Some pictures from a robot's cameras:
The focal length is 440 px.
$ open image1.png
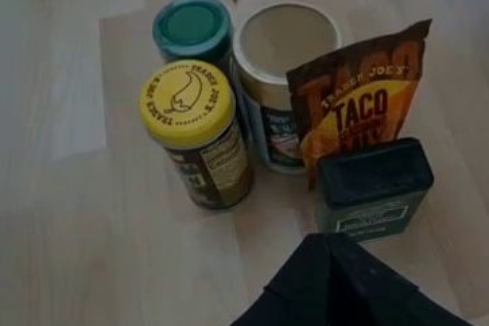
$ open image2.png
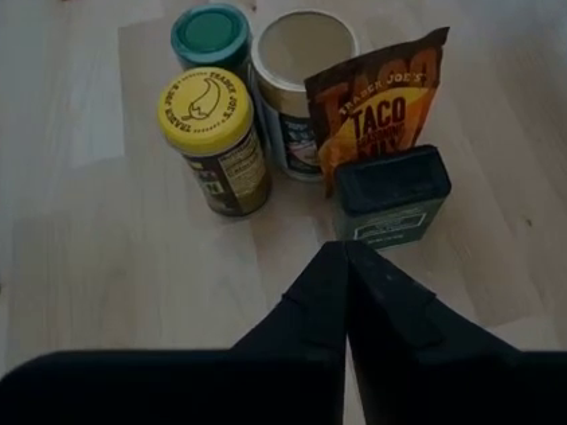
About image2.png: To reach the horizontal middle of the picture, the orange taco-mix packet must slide left.
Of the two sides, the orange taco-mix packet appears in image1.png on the right.
